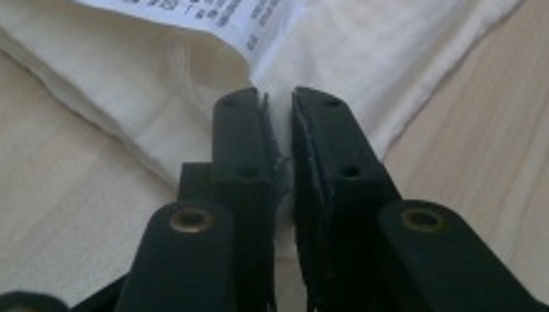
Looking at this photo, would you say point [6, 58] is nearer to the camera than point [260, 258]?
No.
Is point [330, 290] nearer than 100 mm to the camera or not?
Yes.
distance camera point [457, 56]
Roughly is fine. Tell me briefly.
Looks like 160 mm.
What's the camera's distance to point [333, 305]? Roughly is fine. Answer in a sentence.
Its depth is about 81 mm.
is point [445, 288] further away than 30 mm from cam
Yes.
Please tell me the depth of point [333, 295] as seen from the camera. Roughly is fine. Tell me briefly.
Around 80 mm.
